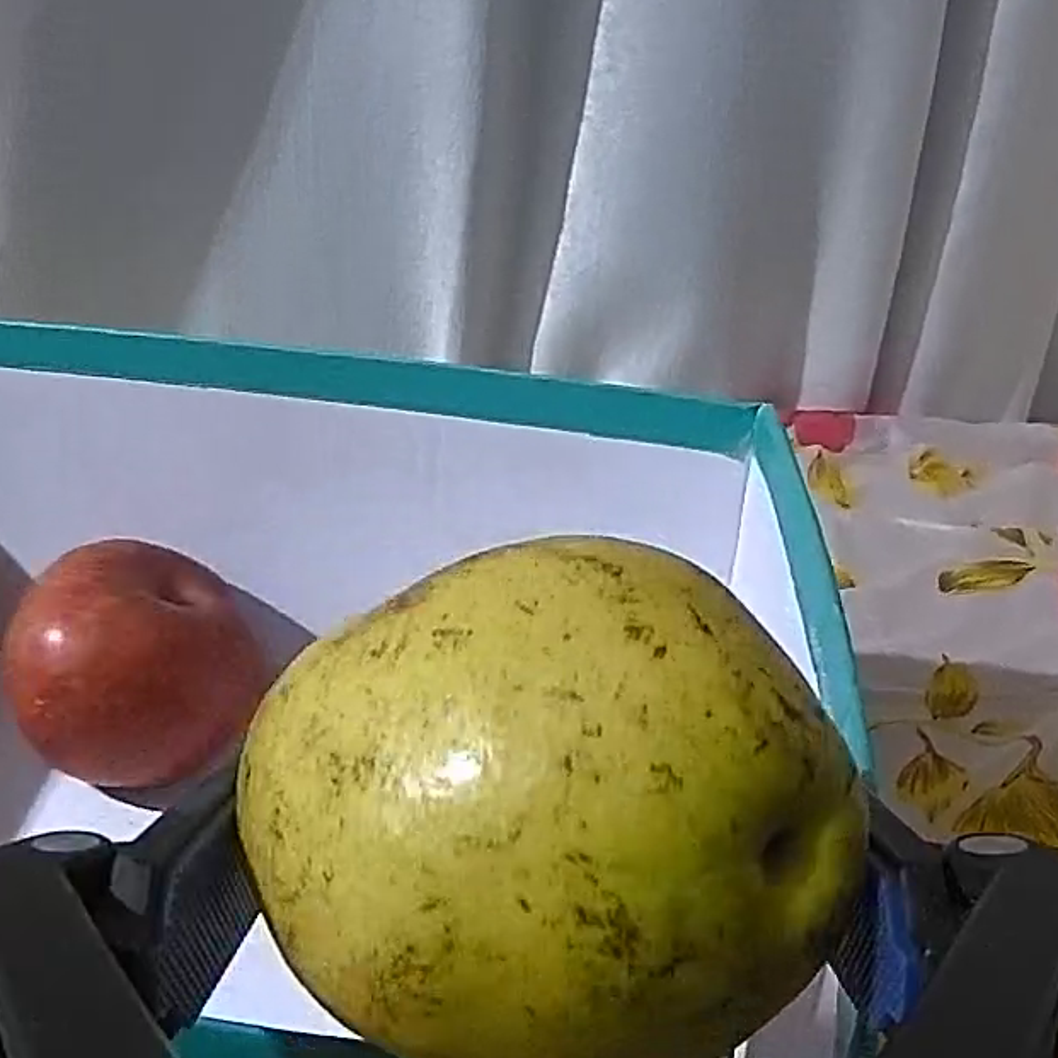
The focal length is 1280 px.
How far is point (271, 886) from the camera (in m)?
0.11
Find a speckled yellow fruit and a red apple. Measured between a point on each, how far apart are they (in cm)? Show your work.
Speckled yellow fruit: at (551, 811), depth ≈ 9.4 cm
Red apple: at (133, 667), depth ≈ 29.9 cm
Difference in the image plane ≈ 10.0 cm
Depth difference = 29.9 − 9.4 = 20.5 cm
Distance = √(difference in the image plane² + depth difference²) = √(10.0² + 20.5²) = 22.8 cm
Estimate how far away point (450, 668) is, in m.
0.10
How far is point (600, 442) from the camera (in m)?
0.32
